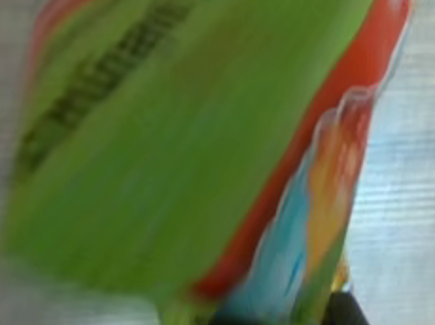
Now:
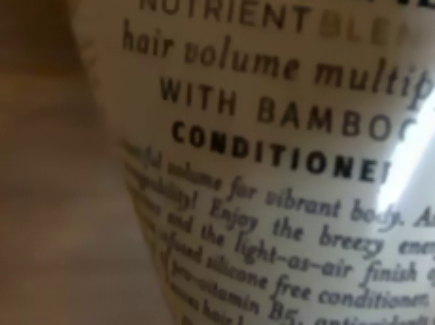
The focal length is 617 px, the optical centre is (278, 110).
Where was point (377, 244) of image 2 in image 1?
moved
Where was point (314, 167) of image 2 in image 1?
moved
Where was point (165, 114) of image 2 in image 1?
moved
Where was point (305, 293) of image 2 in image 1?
moved
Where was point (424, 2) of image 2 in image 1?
moved
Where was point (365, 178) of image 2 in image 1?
moved
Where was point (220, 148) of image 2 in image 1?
moved
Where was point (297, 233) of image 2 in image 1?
moved
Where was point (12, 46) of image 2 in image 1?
out of view
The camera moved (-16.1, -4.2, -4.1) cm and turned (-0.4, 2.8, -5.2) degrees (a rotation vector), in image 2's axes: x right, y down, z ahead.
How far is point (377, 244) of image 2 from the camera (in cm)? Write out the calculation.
In image 1: it moved, so can't triangulate
Depth ≈ 5.6 cm
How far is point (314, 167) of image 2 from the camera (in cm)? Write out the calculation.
In image 1: it moved, so can't triangulate
Depth ≈ 5.4 cm
